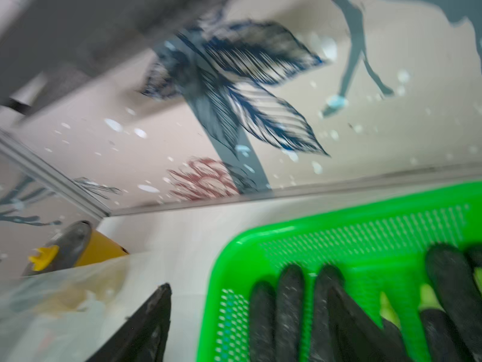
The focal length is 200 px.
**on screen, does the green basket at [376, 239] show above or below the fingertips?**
above

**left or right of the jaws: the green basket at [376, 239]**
right

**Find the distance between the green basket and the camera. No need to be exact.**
26 centimeters

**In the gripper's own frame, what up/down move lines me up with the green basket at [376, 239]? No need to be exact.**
down: 9 centimeters

